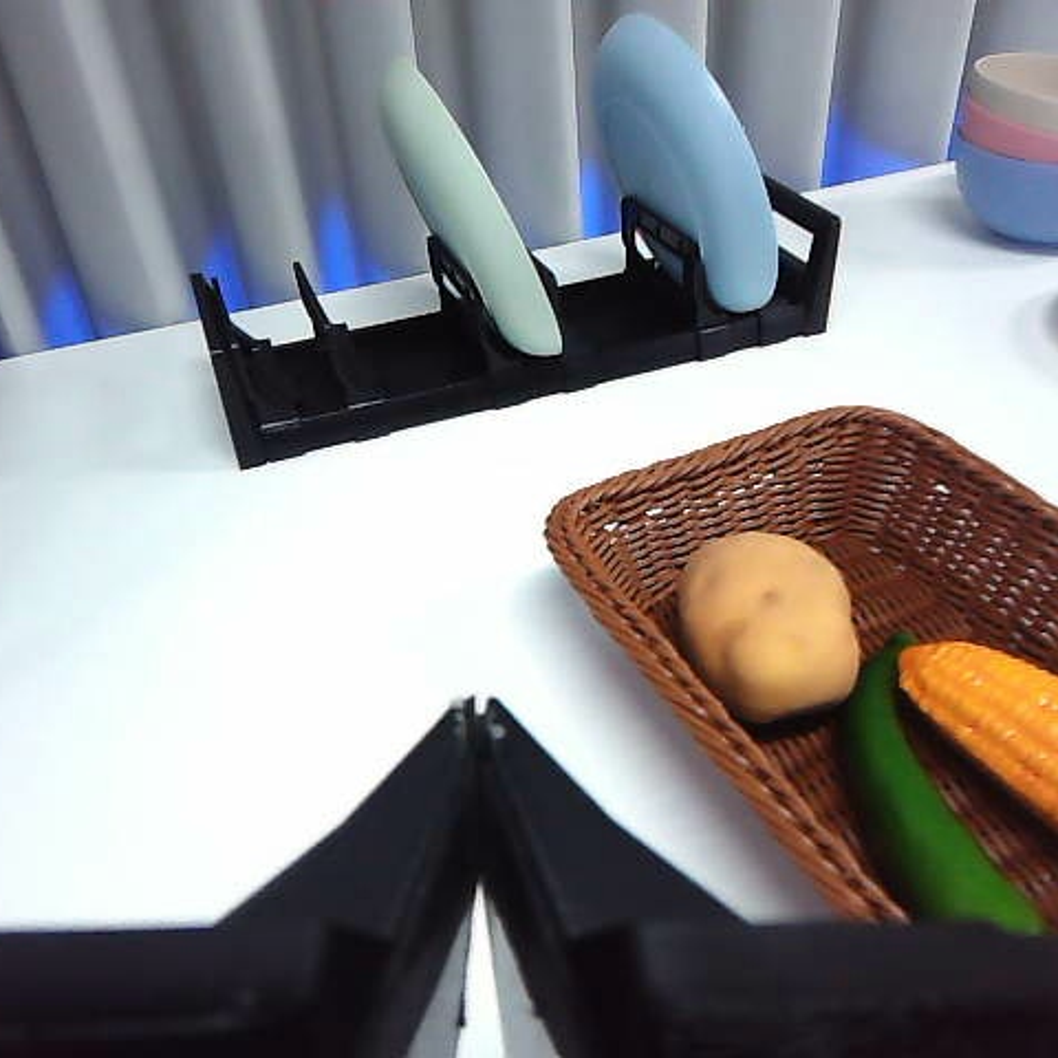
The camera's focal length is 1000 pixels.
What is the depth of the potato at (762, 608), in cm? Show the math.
Physical span ~ 7.6 cm
Edges: (744, 534), (789, 716)
Apparent span = sqrt((789 - 744)**2 + (716 - 534)**2) = 187 px
Distance = focal length * physical span / apparent span = 1000 * 7.6 / 187 = 40.6 cm
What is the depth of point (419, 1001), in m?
0.086
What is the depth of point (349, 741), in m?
0.438
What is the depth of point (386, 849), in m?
0.089
